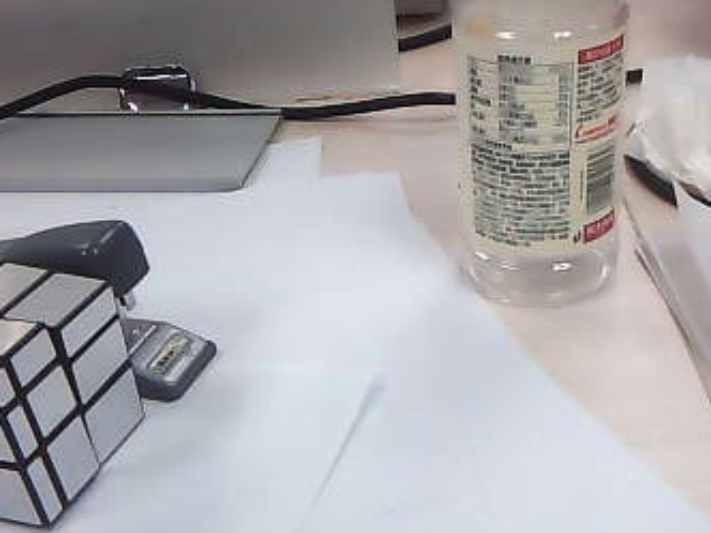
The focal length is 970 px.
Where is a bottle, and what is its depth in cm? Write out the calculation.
Position in the image: (538, 71)
Endpoints: (459, 58), (624, 58)
Span in pixels = 624 - 459 = 165 px
Actual span ≈ 5.8 cm
Distance from the camera = focal length × actual span / span in pixels = 970 × 5.8 / 165 = 34.1 cm
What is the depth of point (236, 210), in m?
0.472
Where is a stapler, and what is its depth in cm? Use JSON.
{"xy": [93, 260], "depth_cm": 33.0}
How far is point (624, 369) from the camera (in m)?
0.353
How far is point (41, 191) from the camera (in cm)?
50.4
